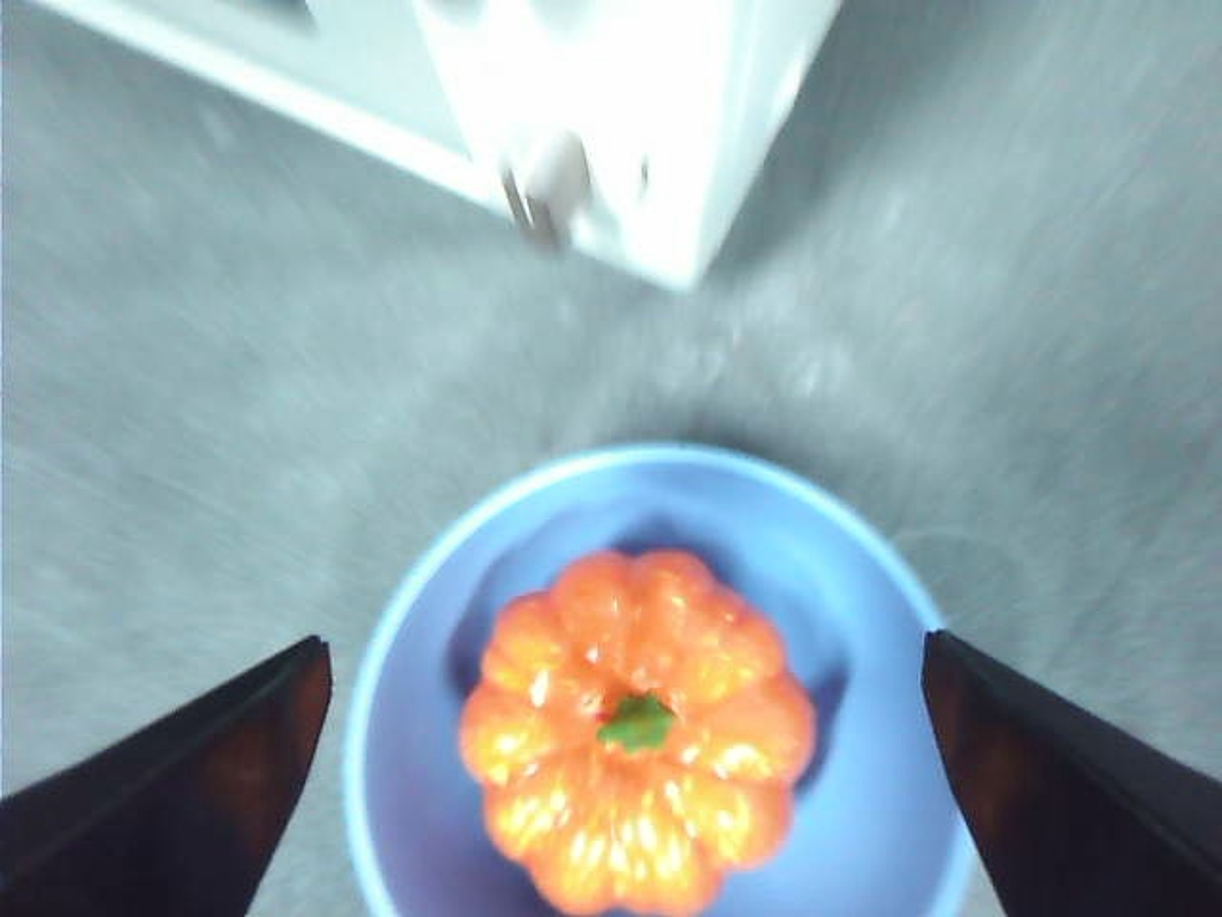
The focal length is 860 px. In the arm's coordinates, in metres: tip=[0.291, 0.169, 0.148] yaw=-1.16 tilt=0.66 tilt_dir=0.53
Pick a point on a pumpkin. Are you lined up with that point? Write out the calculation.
Pumpkin: pixel (640, 734)
Going straight down, the gripper lands at: (654, 676)
Gap right in the image ≈ -0.003 m
Gap up in the image ≈ -0.012 m
Image right, in the arm's axes = (cos(yaw), sin(yaw)) = (cos(-1.16), sin(-1.16)) = (0.399, -0.917)
Image up, in the arm's axes = (-sin(yaw), cos(yaw)) = (0.917, 0.399)
Move = gap right × image right + gap up × image up = -0.003 × (0.399, -0.917) + (-0.012) × (0.917, 0.399) = (-0.012, -0.002) m
Target = tip + move = (0.291, 0.169) + (-0.012, -0.002) = (0.279, 0.167) m
Distance to move = √((-0.012)² + (-0.002)²) = 0.012 m
Lined up (within 0.02 m)? 0.012 < 0.02, so yes
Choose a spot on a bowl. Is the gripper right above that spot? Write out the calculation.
Bowl: pixel (430, 612)
Going straight down, the gripper lands at: (654, 676)
Gap right in the image ≈ -0.054 m
Gap up in the image ≈ 0.015 m
Image right, in the arm's axes = (cos(yaw), sin(yaw)) = (cos(-1.16), sin(-1.16)) = (0.399, -0.917)
Image up, in the arm's axes = (-sin(yaw), cos(yaw)) = (0.917, 0.399)
Move = gap right × image right + gap up × image up = -0.054 × (0.399, -0.917) + 0.015 × (0.917, 0.399) = (-0.008, 0.056) m
Target = tip + move = (0.291, 0.169) + (-0.008, 0.056) = (0.283, 0.225) m
Distance to move = √((-0.008)² + 0.056²) = 0.057 m
Lined up (within 0.02 m)? 0.057 ≥ 0.02, so no
